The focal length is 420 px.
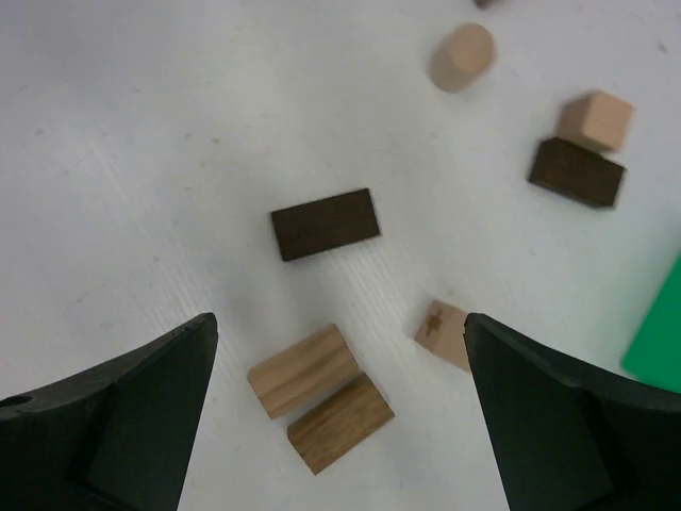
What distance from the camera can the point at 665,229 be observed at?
0.949 ft

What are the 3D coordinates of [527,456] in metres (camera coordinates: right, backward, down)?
(0.043, -0.101, 0.047)

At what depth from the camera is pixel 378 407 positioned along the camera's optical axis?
24.8 cm

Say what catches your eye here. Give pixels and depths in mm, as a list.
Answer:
- dark rectangular block (325,224): 238 mm
- brown block (342,423): 244 mm
- light tan block (303,371): 239 mm

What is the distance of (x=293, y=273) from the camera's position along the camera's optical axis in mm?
250

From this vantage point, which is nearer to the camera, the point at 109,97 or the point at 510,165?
the point at 109,97

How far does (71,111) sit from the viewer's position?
0.22 meters

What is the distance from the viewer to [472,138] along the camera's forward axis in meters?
0.27

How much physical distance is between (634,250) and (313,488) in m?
0.27

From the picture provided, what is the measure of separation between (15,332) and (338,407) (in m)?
0.18

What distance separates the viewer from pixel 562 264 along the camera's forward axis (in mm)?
281

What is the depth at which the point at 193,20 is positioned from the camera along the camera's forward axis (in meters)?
0.23

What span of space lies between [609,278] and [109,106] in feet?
1.08

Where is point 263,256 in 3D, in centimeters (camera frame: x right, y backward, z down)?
(-5.0, -24.6, -0.4)

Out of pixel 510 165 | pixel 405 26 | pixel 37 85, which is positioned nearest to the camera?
pixel 37 85

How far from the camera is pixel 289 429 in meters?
0.24

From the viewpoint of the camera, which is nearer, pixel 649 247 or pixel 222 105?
pixel 222 105

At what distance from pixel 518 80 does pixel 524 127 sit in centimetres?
2.9
